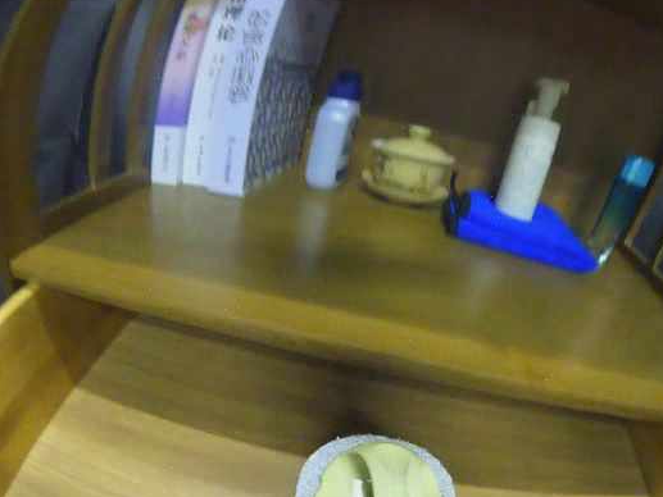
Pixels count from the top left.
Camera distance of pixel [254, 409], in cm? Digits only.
27.9
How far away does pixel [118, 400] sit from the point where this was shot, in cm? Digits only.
26.6
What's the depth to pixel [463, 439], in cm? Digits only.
27.3
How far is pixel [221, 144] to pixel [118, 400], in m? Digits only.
0.247
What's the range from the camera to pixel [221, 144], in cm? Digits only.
34.7
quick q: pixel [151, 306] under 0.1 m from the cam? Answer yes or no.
no
